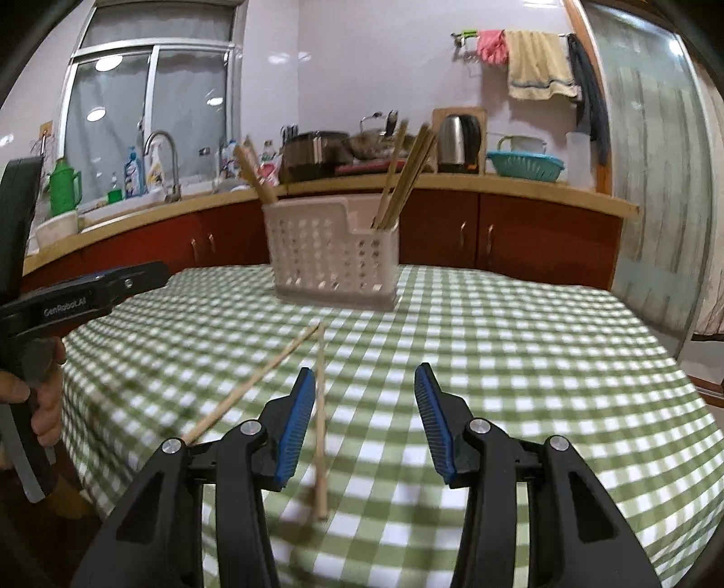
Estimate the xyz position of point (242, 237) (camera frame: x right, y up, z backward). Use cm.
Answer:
(-42.9, 23.9, -89.4)

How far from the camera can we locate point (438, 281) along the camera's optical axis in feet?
1.52

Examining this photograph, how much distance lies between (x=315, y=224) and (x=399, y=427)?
0.849 ft

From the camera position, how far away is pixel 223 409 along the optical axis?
202 mm

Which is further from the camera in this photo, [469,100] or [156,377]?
[469,100]

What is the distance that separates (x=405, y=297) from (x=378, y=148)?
753 mm

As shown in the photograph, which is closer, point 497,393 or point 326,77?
point 497,393

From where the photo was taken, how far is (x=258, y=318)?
361 millimetres

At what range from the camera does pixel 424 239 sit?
74.1cm

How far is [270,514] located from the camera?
12.1cm

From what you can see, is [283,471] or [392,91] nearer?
[283,471]

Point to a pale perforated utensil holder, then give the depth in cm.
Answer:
[333,256], 35.1 cm

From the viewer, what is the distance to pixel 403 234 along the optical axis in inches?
30.45

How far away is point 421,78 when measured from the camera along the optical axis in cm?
99.1

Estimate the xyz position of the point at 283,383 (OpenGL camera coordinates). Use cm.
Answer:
(-7.2, -7.0, -23.6)

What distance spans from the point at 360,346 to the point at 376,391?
7.3 cm

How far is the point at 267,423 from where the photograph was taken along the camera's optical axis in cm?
8.3

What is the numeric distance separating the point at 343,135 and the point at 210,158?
0.77m
